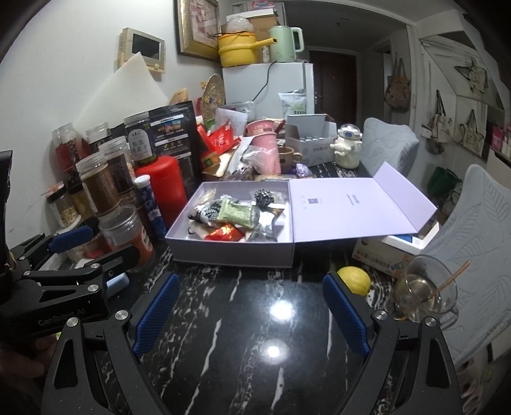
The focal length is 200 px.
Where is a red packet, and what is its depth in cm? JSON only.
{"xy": [225, 236], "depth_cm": 36.0}
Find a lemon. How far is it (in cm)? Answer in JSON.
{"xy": [353, 281], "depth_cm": 23.2}
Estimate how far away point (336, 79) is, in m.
2.791
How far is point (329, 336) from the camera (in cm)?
21.8
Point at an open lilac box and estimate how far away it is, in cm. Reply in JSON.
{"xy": [233, 252], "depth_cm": 31.9}
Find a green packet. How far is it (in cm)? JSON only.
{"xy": [236, 213], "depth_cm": 39.6}
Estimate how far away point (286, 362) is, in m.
0.196
